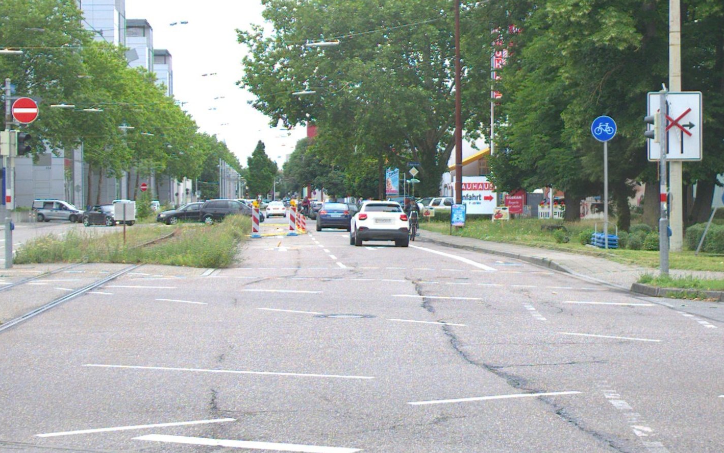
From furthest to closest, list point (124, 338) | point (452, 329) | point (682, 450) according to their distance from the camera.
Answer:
point (452, 329) → point (124, 338) → point (682, 450)

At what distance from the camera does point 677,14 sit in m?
70.5

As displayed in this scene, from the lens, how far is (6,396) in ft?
45.3

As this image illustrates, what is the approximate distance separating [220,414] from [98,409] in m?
0.96

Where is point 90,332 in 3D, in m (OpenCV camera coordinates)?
(-3.15, 1.22, 20.37)

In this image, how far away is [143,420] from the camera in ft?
40.4

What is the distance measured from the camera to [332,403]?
1319 cm

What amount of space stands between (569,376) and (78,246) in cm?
3013

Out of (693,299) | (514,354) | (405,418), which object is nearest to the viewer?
(405,418)

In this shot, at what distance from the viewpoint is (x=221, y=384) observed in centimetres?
1455

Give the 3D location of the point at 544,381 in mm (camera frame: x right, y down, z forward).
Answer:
(1547, 1307, 14800)

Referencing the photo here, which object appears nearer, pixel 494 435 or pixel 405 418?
pixel 494 435

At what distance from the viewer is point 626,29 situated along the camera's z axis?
57.5m

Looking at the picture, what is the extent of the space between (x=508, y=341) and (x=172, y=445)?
339 inches

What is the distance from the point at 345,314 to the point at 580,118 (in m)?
38.6

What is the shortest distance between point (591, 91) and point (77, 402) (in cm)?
5126

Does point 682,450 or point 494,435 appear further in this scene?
point 494,435

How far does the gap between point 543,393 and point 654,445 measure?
297 centimetres

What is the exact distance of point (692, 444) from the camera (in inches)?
430

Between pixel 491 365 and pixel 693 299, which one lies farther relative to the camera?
pixel 693 299

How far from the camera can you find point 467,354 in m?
17.5

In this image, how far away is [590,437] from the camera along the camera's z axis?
11.3 m

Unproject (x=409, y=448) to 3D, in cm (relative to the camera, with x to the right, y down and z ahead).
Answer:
(30, 136, 1078)
